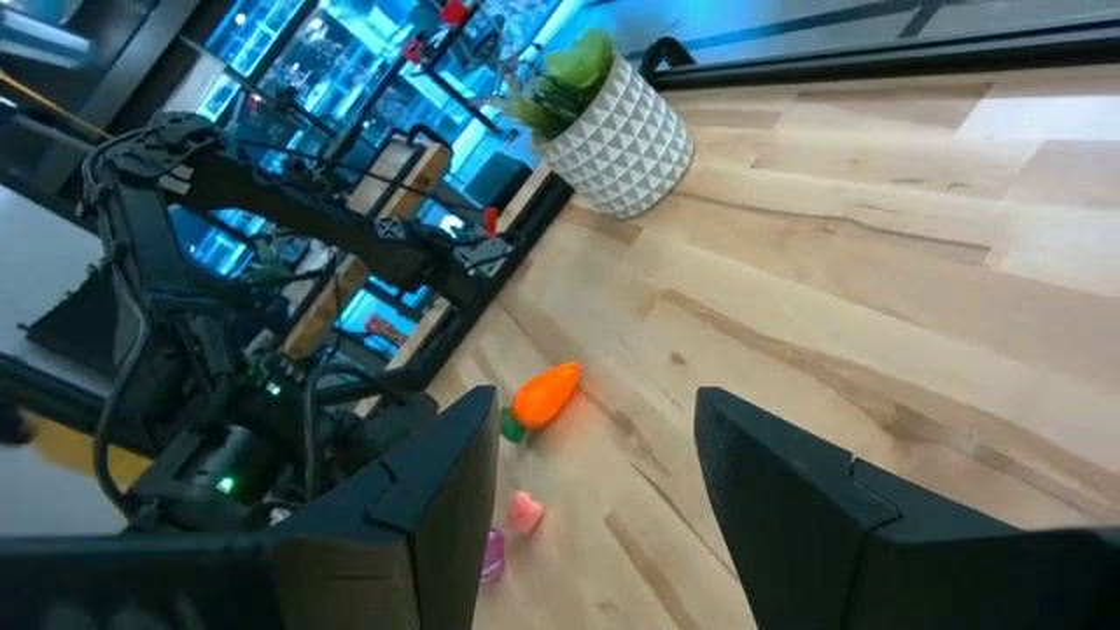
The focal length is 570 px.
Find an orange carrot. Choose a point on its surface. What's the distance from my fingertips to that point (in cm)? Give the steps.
Where the fingertips would meet: pixel (612, 409), depth ≈ 10.9 cm
Orange carrot: pixel (546, 394), depth ≈ 51.2 cm
Ahead = object depth - fingertip depth = 51.2 - 10.9 = 40.3 cm
Right of the fingertips ≈ -2.0 cm
Down from the fingertips ≈ 5.5 cm
Distance = √(ahead² + right² + down²) = √(40.3² + (-2.0)² + 5.5²) = 40.7 cm
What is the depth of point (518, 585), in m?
0.44
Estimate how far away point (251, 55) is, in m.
4.01
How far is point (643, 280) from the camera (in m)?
0.54
